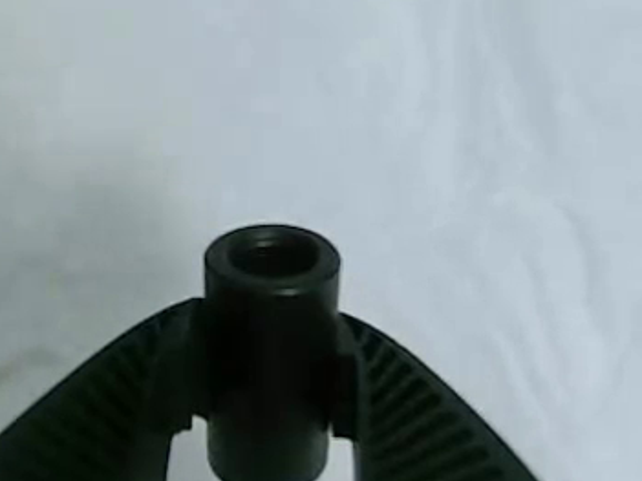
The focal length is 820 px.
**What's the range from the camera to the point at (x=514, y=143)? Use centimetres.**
Roughly 18.4 centimetres.

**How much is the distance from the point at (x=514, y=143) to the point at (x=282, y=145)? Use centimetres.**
Roughly 5.2 centimetres.

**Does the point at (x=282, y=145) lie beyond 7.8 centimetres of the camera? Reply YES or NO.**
YES.

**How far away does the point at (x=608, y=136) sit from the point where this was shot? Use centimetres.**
Roughly 18.3 centimetres.

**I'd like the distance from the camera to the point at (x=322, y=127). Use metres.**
Roughly 0.186 metres.

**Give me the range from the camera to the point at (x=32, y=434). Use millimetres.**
Roughly 101 millimetres.

